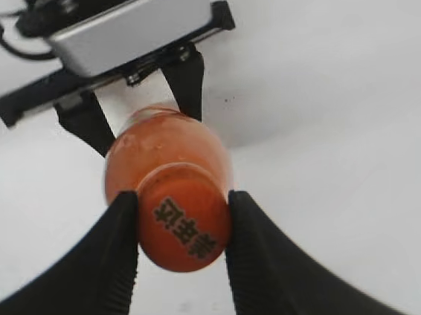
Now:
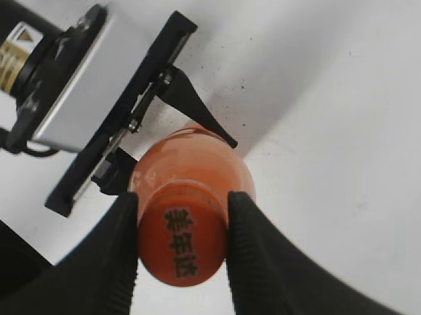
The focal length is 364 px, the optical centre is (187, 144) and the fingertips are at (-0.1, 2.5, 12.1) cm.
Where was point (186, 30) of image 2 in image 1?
[224, 24]
